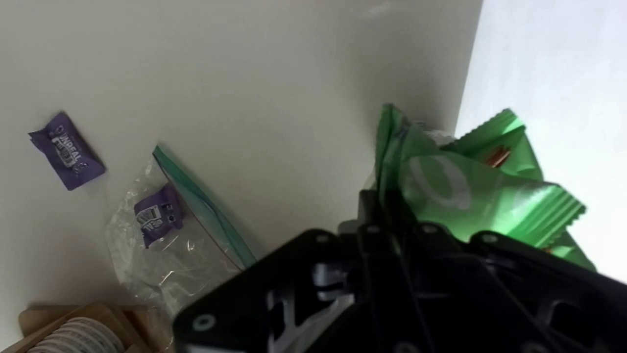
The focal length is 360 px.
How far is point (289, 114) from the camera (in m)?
0.32
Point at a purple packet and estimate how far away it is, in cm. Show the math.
Position in the image: (57, 140)
Edges: (46, 124), (87, 181)
Size in pixels = sqrt((87 - 46)^2 + (181 - 124)^2) = 70 px
True size ≈ 7.1 cm
Depth = focal length * true size / size in pixels = 360 * 7.1 / 70 = 36.5 cm
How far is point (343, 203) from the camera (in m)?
0.33
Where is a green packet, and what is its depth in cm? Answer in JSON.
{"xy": [462, 195], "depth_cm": 15.1}
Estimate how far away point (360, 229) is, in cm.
12.8
